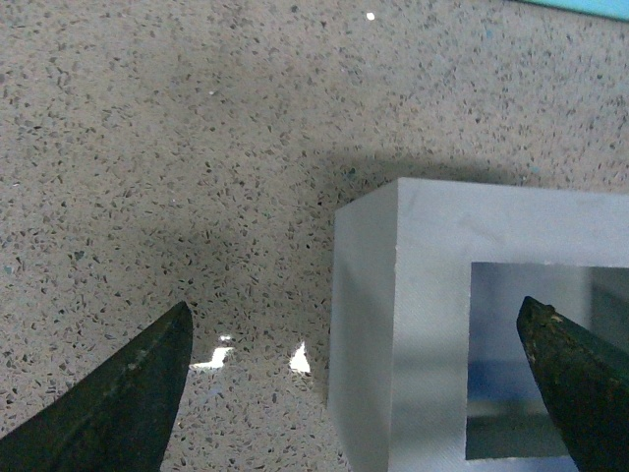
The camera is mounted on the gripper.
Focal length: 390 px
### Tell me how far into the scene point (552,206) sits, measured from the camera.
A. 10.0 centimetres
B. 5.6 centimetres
A.

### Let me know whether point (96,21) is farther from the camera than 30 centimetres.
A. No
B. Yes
A.

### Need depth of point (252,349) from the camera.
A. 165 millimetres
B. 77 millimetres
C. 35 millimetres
A.

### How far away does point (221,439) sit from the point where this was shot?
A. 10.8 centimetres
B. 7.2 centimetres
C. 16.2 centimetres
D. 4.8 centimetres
C.

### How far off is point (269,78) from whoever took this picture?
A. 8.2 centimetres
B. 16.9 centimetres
B.

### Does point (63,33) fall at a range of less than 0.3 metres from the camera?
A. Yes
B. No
A.

